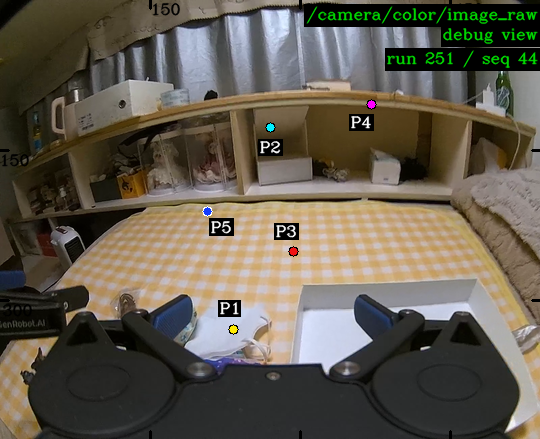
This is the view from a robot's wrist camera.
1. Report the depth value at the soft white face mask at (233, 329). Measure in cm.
approximately 35.2 cm
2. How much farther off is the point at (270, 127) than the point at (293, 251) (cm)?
approximately 22.4 cm
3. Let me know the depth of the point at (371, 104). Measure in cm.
approximately 56.0 cm
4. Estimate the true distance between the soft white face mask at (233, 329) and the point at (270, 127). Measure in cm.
approximately 62.6 cm
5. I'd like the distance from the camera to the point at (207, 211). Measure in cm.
approximately 69.8 cm
